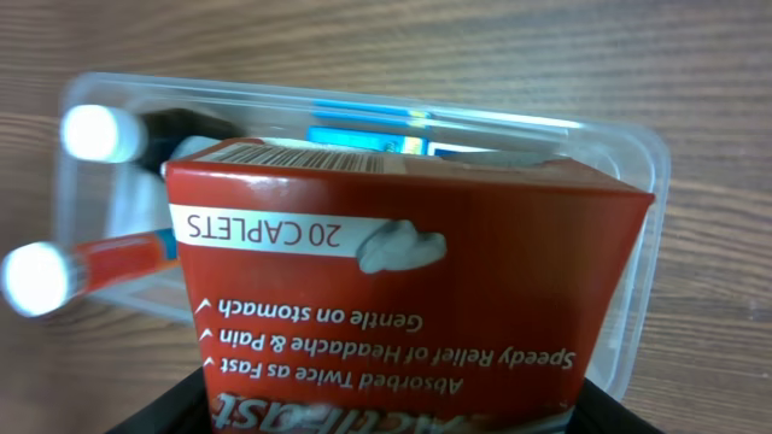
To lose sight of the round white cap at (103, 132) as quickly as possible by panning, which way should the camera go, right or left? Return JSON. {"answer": "right"}
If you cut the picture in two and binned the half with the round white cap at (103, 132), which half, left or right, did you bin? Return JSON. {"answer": "left"}
